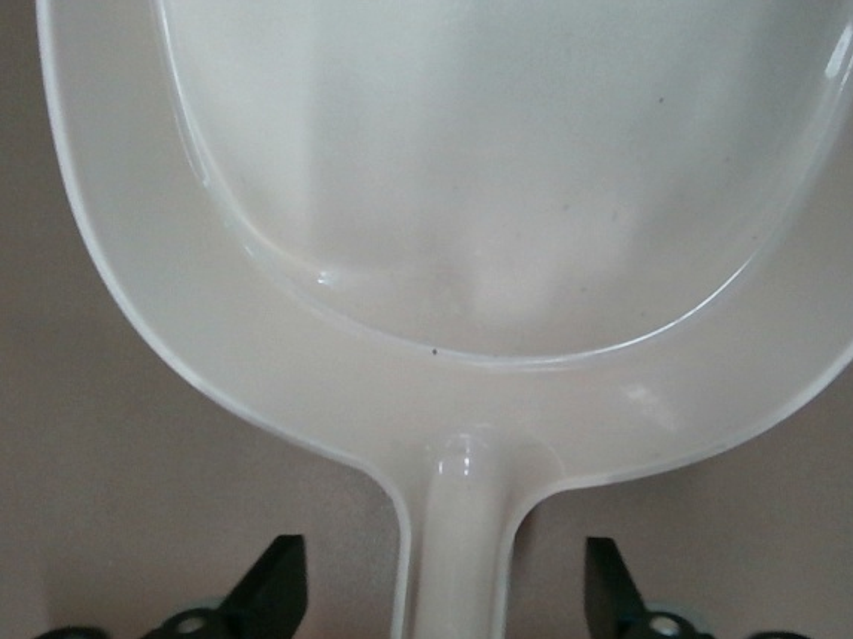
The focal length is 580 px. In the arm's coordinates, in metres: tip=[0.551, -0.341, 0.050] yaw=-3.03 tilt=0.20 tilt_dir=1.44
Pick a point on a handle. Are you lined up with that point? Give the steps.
Handle: pixel (454, 595)
Spot straight below the gripper: (444, 580)
Gap right in the image ≈ 0.004 m
Gap up in the image ≈ -0.002 m
Image right, in the arm's axes = (cos(yaw), sin(yaw)) = (cos(-3.03), sin(-3.03)) = (-0.994, -0.111)
Image up, in the arm's axes = (-sin(yaw), cos(yaw)) = (0.111, -0.994)
Move = gap right * image right + gap up * image up = 0.004 * (-0.994, -0.111) + (-0.002) * (0.111, -0.994) = (-0.004, 0.002) m
Target = tip + move = (0.551, -0.341) + (-0.004, 0.002) = (0.547, -0.339) m
Distance to move = sqrt((-0.004)^2 + 0.002^2) = 0.004 m
Lined up (within 0.02 m)? 0.004 < 0.02, so yes
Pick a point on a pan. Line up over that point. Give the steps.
Pan: pixel (506, 177)
Spot straight below the gripper: (444, 580)
Gap right in the image ≈ 0.018 m
Gap up in the image ≈ 0.111 m
Image right, in the arm's axes = (cos(yaw), sin(yaw)) = (cos(-3.03), sin(-3.03)) = (-0.994, -0.111)
Image up, in the arm's axes = (-sin(yaw), cos(yaw)) = (0.111, -0.994)
Move = gap right * image right + gap up * image up = 0.018 * (-0.994, -0.111) + 0.111 * (0.111, -0.994) = (-0.006, -0.112) m
Target = tip + move = (0.551, -0.341) + (-0.006, -0.112) = (0.545, -0.453) m
Distance to move = sqrt((-0.006)^2 + (-0.112)^2) = 0.112 m
Lined up before moving (within 0.02 m)? 0.112 >= 0.02, so no
